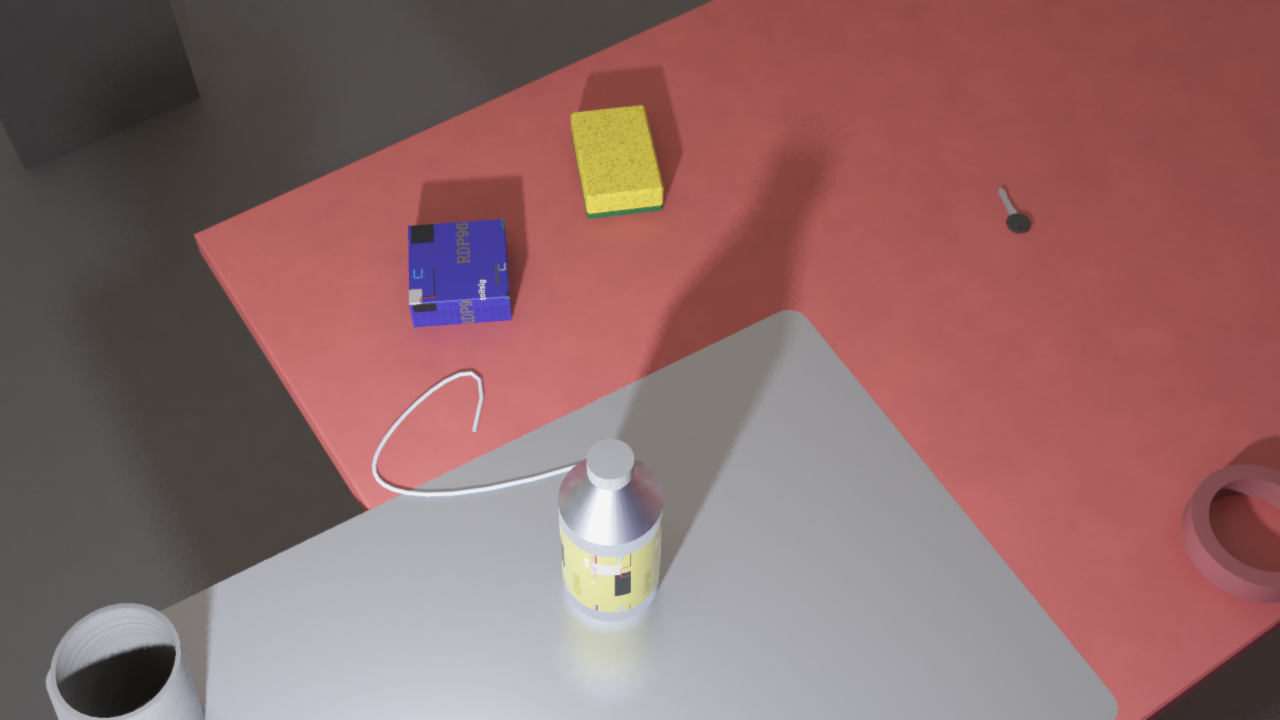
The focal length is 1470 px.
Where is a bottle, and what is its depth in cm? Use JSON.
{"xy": [610, 532], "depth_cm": 94.0}
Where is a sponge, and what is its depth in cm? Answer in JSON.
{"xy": [616, 162], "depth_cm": 124.8}
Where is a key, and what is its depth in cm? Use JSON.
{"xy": [1014, 217], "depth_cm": 125.2}
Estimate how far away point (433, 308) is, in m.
1.163
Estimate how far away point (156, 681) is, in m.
0.985
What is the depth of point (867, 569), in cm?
106.3
